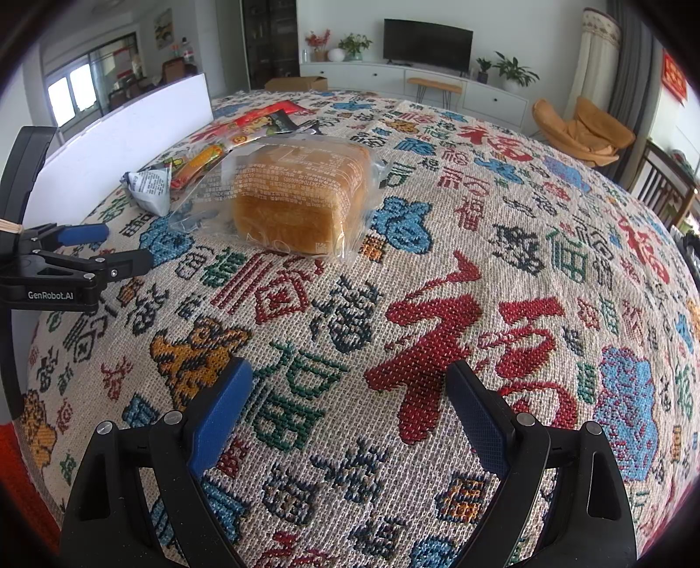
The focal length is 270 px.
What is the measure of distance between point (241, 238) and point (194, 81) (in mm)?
379

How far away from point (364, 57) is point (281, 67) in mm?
1017

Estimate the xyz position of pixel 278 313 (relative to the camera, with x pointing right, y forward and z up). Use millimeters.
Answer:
(-34, 133, -12)

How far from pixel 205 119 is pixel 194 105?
3.8cm

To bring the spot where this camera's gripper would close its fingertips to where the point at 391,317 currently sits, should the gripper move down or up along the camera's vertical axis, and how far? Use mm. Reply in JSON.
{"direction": "up", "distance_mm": 22}

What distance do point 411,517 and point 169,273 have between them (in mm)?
191

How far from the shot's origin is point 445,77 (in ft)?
5.910

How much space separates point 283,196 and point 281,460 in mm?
118

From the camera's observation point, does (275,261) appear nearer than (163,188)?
Yes

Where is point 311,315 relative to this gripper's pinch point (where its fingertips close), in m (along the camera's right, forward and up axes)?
(-0.018, 0.003, 0.023)

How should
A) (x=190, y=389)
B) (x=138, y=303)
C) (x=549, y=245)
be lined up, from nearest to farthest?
(x=190, y=389)
(x=138, y=303)
(x=549, y=245)

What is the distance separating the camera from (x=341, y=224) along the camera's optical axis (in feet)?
0.436

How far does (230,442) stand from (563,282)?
22.3 centimetres

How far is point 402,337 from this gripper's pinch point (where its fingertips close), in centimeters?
2.9

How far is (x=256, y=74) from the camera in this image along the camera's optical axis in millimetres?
2450

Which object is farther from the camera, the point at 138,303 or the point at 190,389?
the point at 138,303

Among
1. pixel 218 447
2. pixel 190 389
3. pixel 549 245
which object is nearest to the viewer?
pixel 218 447

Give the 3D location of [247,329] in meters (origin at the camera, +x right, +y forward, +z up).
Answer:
(-0.049, 0.127, -0.020)

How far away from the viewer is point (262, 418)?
0.101 m

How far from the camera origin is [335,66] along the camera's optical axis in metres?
2.110

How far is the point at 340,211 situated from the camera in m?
0.125

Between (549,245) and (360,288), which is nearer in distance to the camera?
(360,288)

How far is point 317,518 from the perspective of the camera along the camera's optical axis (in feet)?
0.247

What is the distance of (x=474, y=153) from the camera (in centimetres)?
26.2

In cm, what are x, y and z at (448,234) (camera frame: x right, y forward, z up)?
(7.0, 17.3, 3.7)

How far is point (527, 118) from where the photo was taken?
1.699 metres

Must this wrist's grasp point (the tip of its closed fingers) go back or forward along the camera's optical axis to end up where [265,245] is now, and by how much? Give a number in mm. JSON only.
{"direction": "forward", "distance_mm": 25}
